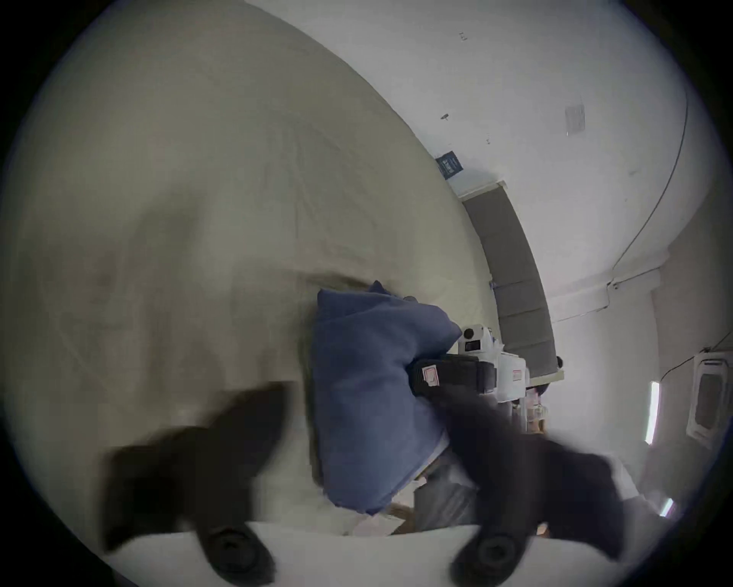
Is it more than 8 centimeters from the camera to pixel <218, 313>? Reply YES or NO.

YES

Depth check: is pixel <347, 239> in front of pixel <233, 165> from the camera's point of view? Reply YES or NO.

NO

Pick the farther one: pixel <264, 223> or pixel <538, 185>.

Pixel <538, 185> is further.

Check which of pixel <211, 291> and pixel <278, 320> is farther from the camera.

Probably pixel <278, 320>.

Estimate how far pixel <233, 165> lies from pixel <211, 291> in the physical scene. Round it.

Best guess: 9 centimeters.

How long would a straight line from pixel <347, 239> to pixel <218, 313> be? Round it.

About 14 centimeters, straight-line.

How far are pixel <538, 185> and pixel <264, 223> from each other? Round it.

They're about 182 centimeters apart.

